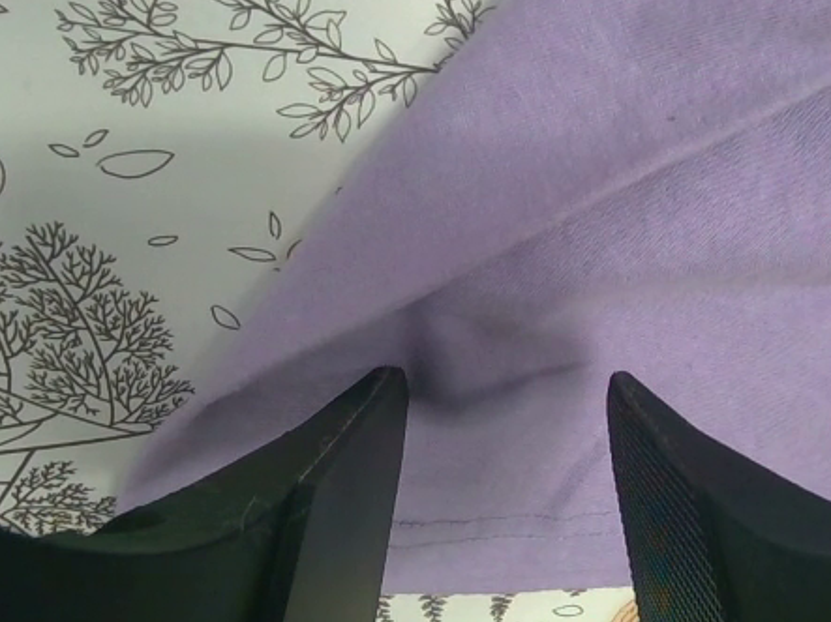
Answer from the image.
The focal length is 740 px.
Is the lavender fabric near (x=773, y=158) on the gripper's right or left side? right
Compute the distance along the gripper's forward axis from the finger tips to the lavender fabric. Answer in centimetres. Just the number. 2.8
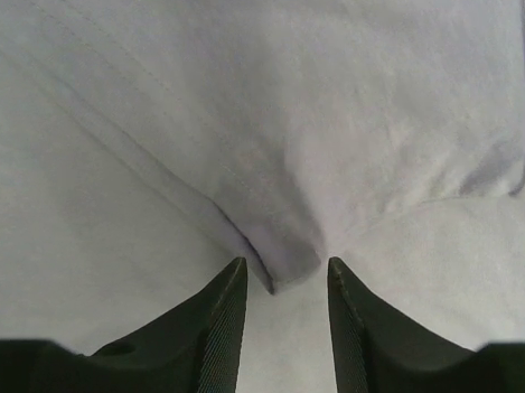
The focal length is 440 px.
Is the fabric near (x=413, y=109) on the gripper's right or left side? right
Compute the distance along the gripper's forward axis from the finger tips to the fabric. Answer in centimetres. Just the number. 4.8
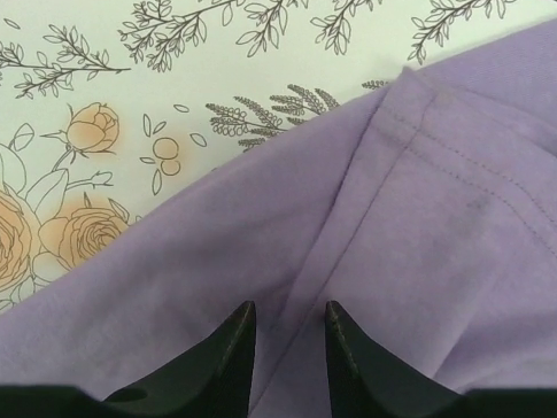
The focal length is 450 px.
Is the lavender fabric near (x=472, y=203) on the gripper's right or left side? right
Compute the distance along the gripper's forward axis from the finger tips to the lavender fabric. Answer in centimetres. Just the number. 2.8
